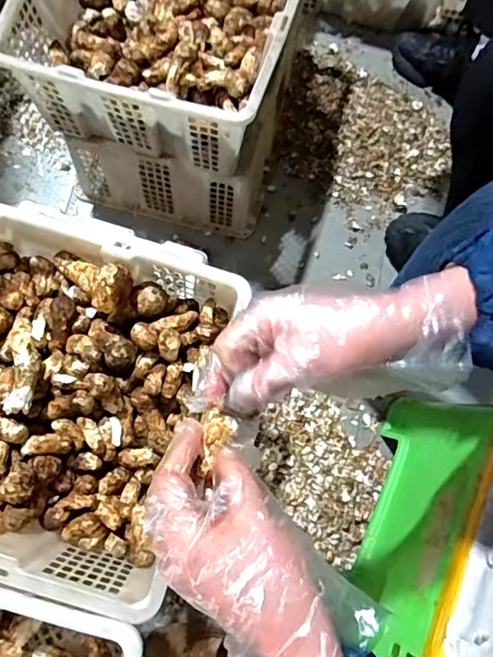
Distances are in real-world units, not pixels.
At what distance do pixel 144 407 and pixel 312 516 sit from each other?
34.1 cm

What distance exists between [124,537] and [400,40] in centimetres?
106.6

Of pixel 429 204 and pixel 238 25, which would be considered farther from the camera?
pixel 429 204

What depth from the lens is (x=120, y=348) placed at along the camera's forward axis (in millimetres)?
543

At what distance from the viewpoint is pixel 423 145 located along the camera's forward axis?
0.951 m

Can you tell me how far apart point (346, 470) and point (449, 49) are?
0.826 meters

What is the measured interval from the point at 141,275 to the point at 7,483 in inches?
10.59

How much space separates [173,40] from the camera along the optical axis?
659 millimetres

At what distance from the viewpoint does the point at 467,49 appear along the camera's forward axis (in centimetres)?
93.6

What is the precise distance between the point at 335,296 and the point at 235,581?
0.172 metres

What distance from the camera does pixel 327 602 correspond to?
260mm

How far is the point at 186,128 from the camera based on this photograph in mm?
630

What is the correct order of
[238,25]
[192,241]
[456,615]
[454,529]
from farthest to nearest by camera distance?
1. [192,241]
2. [238,25]
3. [454,529]
4. [456,615]

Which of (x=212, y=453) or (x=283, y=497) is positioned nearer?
(x=212, y=453)

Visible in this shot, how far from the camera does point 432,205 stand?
3.053 ft

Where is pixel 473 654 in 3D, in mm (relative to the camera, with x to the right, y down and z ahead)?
(214, 311, 479)

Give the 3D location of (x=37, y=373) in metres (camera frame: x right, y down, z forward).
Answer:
(-0.236, 0.051, 0.516)

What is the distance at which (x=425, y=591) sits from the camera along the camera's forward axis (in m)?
0.544

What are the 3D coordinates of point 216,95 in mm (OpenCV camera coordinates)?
(-44, -326, 654)

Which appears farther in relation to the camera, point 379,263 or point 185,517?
point 379,263

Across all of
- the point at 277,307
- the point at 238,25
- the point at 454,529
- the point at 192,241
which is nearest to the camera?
the point at 277,307

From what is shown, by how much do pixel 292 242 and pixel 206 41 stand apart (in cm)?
36.6

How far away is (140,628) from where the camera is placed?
434 mm
